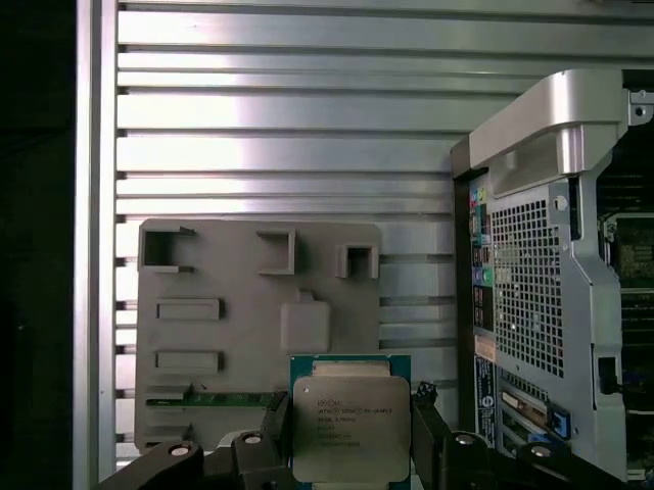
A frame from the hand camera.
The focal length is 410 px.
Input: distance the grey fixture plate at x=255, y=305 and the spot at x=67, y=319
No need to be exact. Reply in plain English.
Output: The Euclidean distance from the grey fixture plate at x=255, y=305 to the spot at x=67, y=319 measures 105 cm.
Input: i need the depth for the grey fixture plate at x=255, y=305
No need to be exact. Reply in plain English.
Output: From where the picture was taken, the grey fixture plate at x=255, y=305 is about 37 cm away.
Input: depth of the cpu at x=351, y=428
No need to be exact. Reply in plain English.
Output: The z-distance from the camera to the cpu at x=351, y=428 is 15 cm.
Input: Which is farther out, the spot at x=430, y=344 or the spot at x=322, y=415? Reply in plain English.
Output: Comparing the spot at x=430, y=344 with the spot at x=322, y=415, the object at greater depth is the spot at x=430, y=344.
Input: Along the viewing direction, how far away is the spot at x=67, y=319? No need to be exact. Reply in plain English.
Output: Measured from the camera, the spot at x=67, y=319 is 116 cm away.
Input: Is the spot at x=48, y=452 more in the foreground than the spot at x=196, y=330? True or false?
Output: False.
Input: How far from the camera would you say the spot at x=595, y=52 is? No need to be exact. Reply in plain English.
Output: Seen from the camera, the spot at x=595, y=52 lies at a depth of 40 cm.
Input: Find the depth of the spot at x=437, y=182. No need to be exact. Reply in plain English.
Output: Seen from the camera, the spot at x=437, y=182 lies at a depth of 38 cm.
